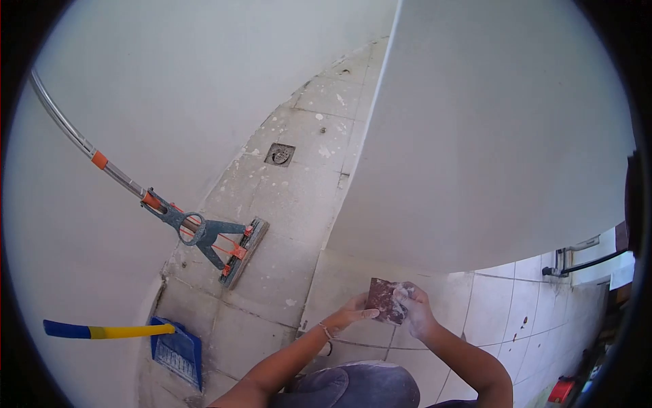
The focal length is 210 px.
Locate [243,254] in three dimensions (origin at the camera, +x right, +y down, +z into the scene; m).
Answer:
(-0.268, 0.169, 0.651)

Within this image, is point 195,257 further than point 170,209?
Yes

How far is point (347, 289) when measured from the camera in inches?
24.07

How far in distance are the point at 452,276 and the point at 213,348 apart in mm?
939

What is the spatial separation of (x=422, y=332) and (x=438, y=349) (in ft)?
0.19

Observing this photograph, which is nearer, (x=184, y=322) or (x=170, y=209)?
(x=170, y=209)

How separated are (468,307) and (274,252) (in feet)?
2.52

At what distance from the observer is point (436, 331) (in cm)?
31.3

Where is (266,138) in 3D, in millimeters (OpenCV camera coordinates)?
(-256, -294, 887)

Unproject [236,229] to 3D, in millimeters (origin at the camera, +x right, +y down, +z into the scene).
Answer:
(-266, 79, 602)

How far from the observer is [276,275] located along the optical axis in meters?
0.68

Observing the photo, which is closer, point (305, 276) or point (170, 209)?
point (170, 209)

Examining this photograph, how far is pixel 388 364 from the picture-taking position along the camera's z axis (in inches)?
9.08

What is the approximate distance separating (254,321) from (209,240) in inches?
13.27

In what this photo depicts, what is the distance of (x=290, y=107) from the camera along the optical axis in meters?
0.97

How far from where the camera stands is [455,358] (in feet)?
0.90

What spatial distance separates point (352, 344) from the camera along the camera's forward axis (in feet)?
1.78

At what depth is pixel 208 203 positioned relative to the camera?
0.80m

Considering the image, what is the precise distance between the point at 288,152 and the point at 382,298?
685 millimetres

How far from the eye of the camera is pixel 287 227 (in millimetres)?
747

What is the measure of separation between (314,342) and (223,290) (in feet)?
1.53
